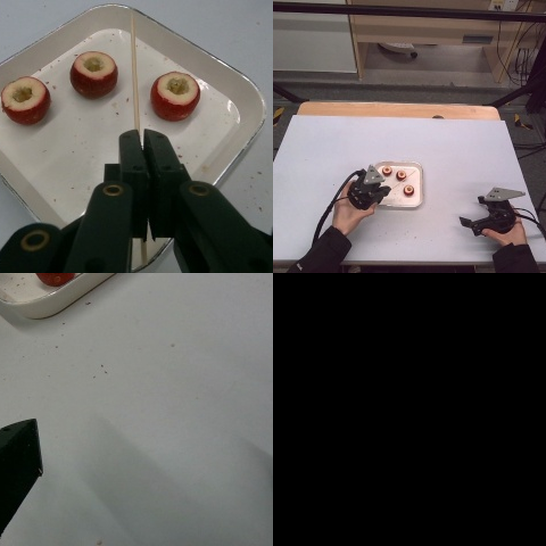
Question: From this vantage point, how far off is the spot at (192, 18)? Use cm.
Answer: Roughly 22.2 centimetres.

Question: Can you tell if the spot at (83, 33) is more than 44 centimetres away from the camera?
Answer: No.

Question: distance from camera to the spot at (85, 183)? Use cm.
Answer: Roughly 14.0 centimetres.

Question: What's the camera depth reading for the tray seen at (238, 90)? Use cm.
Answer: Roughly 17.2 centimetres.

